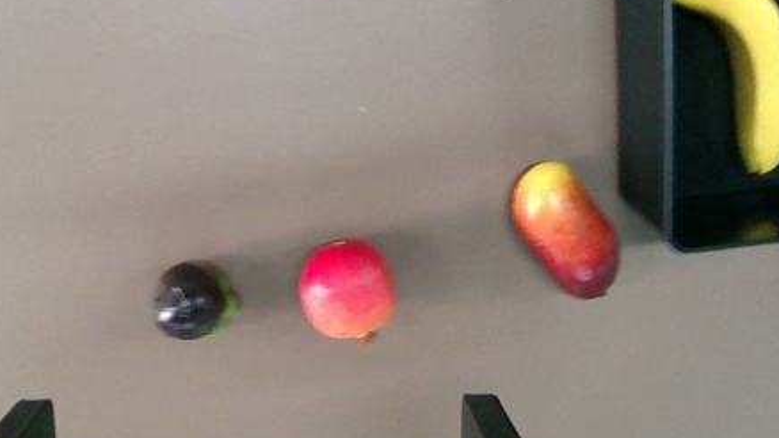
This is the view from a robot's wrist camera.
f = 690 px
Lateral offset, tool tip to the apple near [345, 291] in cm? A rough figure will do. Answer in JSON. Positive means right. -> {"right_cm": 4}
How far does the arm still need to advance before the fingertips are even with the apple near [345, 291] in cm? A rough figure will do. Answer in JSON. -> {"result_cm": 37}
